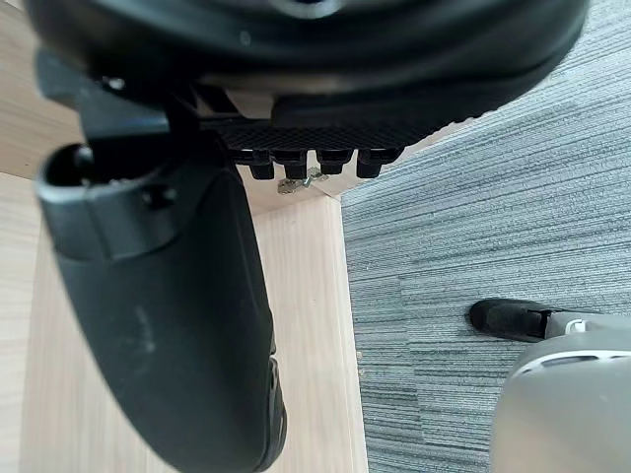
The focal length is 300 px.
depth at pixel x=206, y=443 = 69 millimetres
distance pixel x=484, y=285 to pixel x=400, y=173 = 287 millimetres
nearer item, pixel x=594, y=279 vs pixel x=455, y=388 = pixel x=594, y=279
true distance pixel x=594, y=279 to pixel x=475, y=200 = 223 millimetres
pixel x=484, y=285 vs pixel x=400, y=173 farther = pixel x=400, y=173
